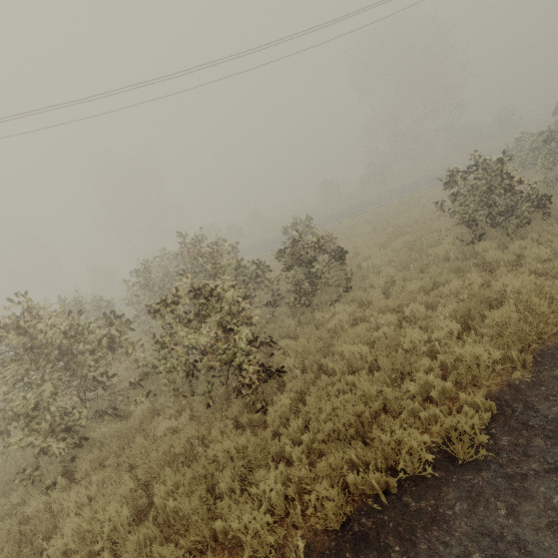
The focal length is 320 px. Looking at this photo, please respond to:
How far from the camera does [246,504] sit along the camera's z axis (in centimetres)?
463

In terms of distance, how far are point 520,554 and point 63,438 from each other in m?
7.41

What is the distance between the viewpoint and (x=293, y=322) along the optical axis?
30.3ft

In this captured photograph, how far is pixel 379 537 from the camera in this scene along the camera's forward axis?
3.96 metres

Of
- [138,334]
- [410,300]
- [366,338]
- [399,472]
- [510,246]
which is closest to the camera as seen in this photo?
[399,472]

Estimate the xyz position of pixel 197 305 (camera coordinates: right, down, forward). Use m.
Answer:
(-1.79, 0.57, 6.87)

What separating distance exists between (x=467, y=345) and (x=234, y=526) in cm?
476

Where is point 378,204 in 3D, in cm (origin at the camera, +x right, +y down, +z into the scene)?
(781, -598, 2535)

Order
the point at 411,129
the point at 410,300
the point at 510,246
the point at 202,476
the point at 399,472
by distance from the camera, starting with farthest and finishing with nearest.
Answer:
the point at 411,129
the point at 510,246
the point at 410,300
the point at 202,476
the point at 399,472

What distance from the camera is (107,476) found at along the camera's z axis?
6.06 m

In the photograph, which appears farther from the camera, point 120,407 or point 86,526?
point 120,407

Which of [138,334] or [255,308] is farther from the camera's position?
[138,334]

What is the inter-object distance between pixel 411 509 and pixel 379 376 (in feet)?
7.30

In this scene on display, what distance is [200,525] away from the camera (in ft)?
14.2

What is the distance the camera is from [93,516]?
16.9 feet

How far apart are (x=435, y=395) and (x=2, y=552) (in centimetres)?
707

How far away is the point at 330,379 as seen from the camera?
6.66 meters

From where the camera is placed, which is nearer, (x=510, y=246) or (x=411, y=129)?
(x=510, y=246)

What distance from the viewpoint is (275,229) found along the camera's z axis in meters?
32.9
